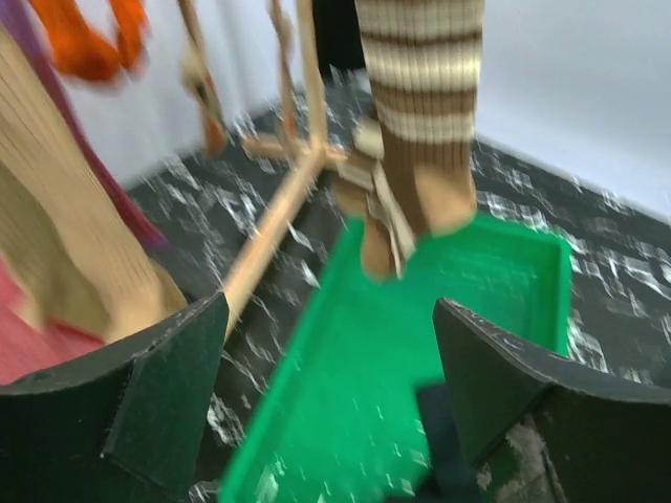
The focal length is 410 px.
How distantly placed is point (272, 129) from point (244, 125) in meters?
0.055

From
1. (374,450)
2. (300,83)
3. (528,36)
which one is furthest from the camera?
(300,83)

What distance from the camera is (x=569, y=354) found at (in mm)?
433

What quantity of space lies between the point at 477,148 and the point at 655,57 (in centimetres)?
24.3

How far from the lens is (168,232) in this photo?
57.8 cm

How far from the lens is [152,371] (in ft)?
0.284

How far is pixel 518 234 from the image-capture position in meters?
0.467

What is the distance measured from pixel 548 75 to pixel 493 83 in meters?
0.088

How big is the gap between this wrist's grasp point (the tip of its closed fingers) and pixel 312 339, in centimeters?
27.7

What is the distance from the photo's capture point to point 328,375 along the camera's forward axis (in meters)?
0.429

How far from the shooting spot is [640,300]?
47.2 centimetres

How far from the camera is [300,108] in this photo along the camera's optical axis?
0.764 meters

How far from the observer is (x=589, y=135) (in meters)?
0.592

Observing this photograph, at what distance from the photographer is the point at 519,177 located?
615 mm

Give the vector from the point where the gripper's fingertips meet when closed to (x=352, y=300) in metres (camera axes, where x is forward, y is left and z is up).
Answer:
(0.339, -0.021, -0.034)

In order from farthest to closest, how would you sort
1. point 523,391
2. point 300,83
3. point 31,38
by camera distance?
point 300,83 > point 31,38 > point 523,391

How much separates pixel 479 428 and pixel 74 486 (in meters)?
0.088

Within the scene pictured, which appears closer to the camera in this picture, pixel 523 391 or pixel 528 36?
pixel 523 391

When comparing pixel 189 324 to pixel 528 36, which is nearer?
pixel 189 324

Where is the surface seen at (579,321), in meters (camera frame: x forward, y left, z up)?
(0.459, -0.274, -0.075)

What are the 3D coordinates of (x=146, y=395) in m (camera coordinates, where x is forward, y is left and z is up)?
(0.084, 0.039, -0.029)

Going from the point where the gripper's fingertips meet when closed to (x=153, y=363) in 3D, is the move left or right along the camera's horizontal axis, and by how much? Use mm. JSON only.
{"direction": "left", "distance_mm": 38}

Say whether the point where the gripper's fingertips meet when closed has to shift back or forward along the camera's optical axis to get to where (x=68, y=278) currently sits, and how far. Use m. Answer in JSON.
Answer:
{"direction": "forward", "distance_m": 0.158}

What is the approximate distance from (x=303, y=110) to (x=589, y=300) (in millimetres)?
559

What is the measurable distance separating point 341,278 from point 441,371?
147mm

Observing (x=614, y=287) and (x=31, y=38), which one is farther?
(x=614, y=287)

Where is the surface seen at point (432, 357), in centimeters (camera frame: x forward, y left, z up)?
(43.7, -10.2, -11.0)
